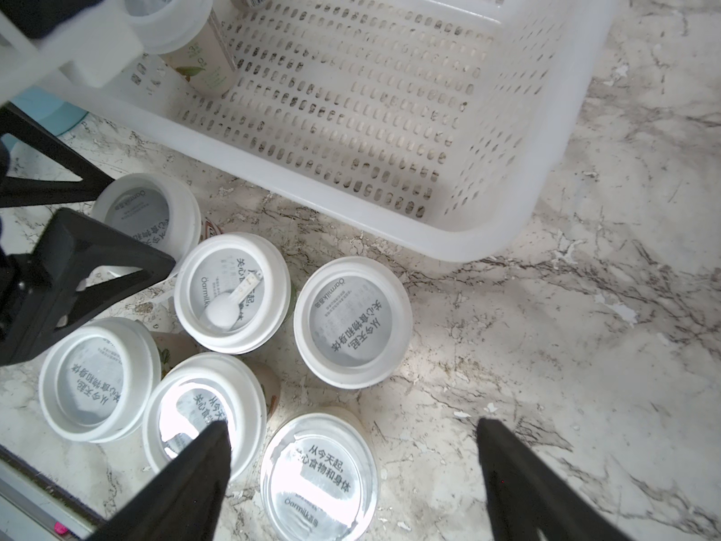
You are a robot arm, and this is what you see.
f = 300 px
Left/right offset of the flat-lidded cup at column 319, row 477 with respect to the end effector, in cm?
Left: 1.7 centimeters.
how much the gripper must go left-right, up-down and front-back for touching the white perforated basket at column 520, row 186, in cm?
Right: 8.2 centimeters; up: 5.5 centimeters; forward: 8.5 centimeters.
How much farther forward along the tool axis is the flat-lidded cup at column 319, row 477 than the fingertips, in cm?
4.5 centimeters.
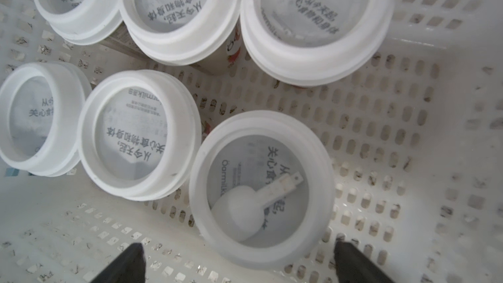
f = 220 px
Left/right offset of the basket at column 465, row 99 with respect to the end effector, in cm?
Right: 14.9 centimeters.
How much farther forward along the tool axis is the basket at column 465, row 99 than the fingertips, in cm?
7.6 centimeters.
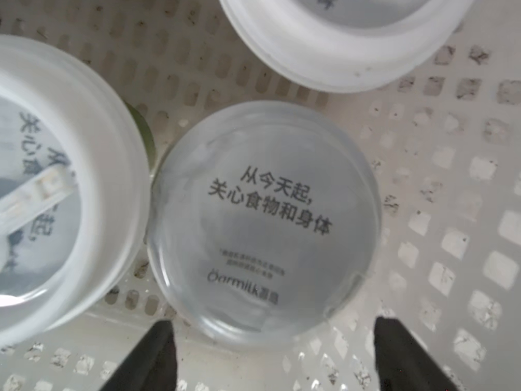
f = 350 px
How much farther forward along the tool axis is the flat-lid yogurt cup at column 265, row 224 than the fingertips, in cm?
2.2 centimeters.
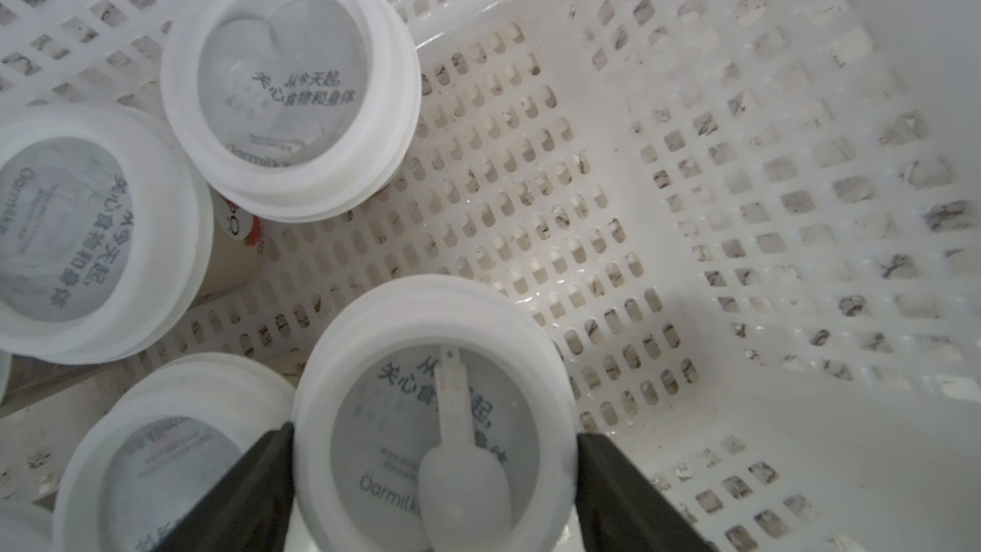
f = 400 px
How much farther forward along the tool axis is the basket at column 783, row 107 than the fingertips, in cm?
4.1 centimeters.
